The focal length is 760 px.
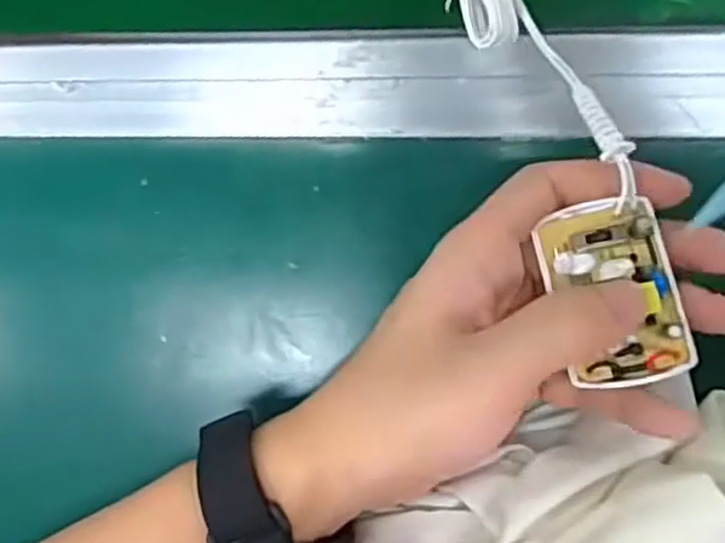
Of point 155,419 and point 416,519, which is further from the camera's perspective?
point 155,419

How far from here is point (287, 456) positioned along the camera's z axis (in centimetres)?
24.7

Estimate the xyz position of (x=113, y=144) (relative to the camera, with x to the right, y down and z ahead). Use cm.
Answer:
(-10.5, -5.4, 30.9)

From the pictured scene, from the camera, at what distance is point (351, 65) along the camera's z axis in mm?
307

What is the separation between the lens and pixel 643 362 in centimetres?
25.7

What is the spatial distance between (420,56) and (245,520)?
0.626 feet

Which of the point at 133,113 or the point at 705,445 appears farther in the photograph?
the point at 133,113

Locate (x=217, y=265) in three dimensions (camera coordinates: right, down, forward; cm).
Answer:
(-6.1, -0.3, 31.2)

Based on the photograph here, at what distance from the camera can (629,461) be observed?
268mm

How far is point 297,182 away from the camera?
0.307 m

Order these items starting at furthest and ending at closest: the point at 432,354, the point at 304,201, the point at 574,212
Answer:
the point at 304,201, the point at 574,212, the point at 432,354

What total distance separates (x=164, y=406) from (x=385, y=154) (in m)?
0.140

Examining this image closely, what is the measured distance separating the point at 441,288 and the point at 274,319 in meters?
0.089

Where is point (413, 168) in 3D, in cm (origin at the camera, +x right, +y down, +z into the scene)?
(2.0, -4.2, 30.9)

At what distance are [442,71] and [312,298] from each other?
4.17 inches

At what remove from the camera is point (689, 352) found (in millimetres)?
255

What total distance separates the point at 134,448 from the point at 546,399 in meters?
0.169

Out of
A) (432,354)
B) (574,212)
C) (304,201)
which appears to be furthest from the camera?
(304,201)

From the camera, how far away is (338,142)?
30.5 cm

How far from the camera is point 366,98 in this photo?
0.312 metres

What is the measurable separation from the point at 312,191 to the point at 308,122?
2.8cm

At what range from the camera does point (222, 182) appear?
310 millimetres

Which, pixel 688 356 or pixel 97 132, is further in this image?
pixel 97 132
